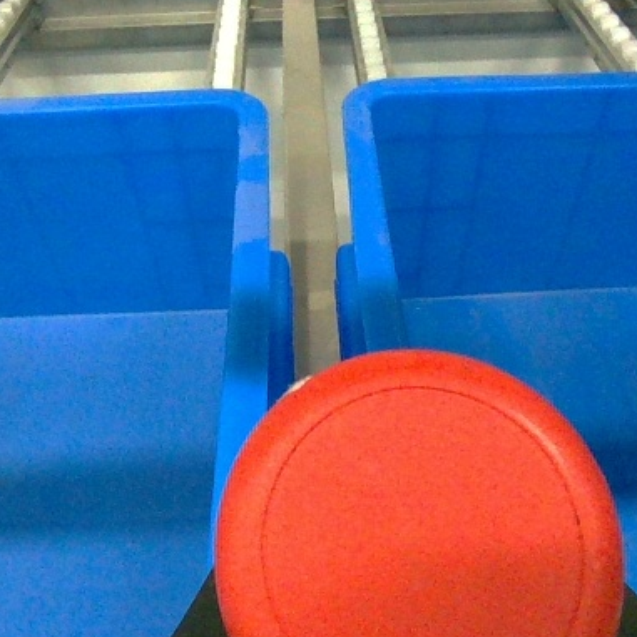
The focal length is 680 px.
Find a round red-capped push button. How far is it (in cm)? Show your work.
Position in the image: (420, 544)
Edges: (218, 535), (619, 535)
Size in pixels = 619 - 218 = 401 px
Actual size ~ 3.8 cm
Depth = focal length * actual size / size in pixels = 680 * 3.8 / 401 = 6.4 cm
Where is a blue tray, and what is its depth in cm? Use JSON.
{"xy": [37, 335], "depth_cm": 44.6}
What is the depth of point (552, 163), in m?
0.388
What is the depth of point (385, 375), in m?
0.067
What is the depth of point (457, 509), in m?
0.063
